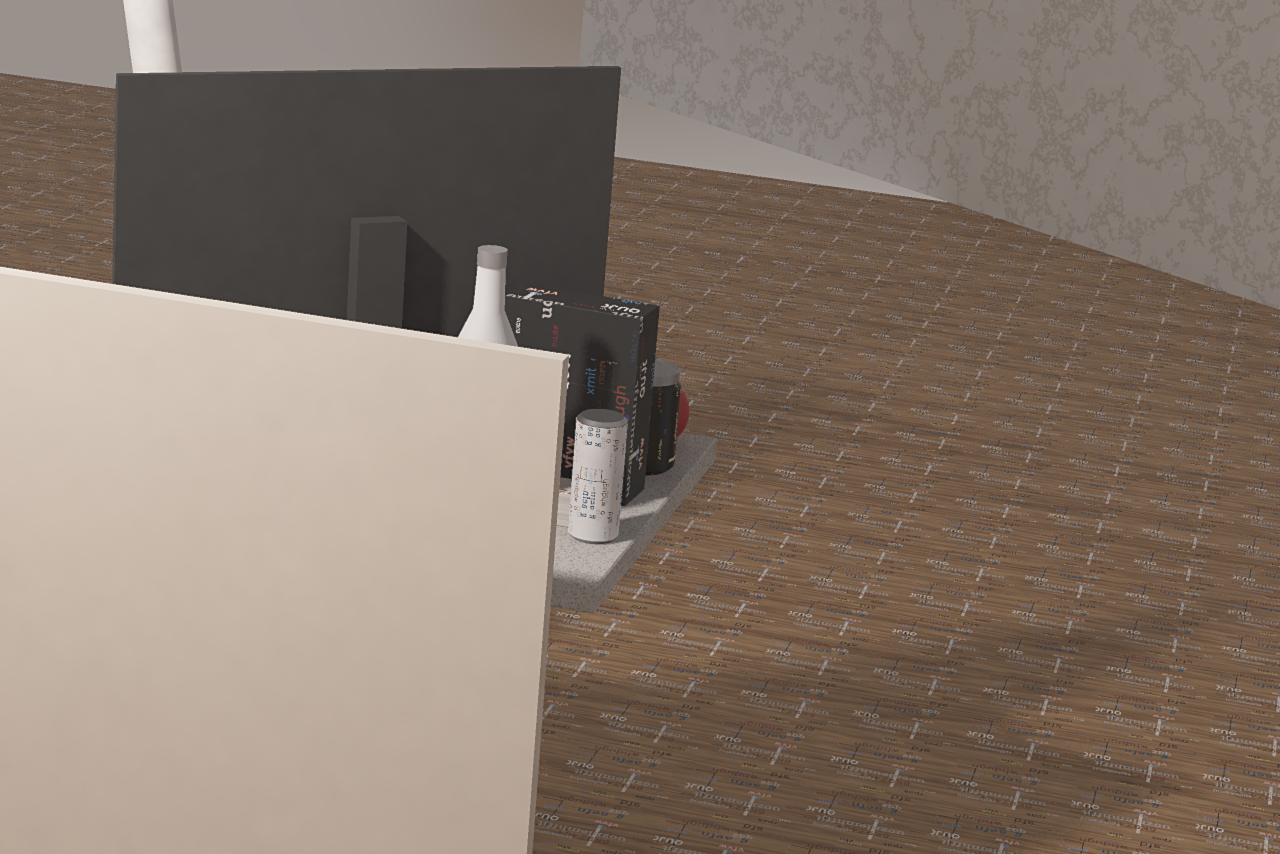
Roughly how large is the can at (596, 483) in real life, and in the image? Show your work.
True span ~ 14.2 cm
Opposite edges: (592, 543), (602, 409)
Apparent span = sqrt((602 - 592)**2 + (543 - 409)**2) = 134 px
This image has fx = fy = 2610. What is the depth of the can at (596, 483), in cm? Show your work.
Distance = focal length * true span / apparent span = 2610 * 14.2 / 134 = 276.6 cm
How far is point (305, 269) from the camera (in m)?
2.814
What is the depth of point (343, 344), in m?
2.364
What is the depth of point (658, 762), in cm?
373.1
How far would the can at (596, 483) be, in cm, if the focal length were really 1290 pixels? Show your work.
Distance = focal length * true span / apparent span = 1290 * 14.2 / 134 = 136.7 cm
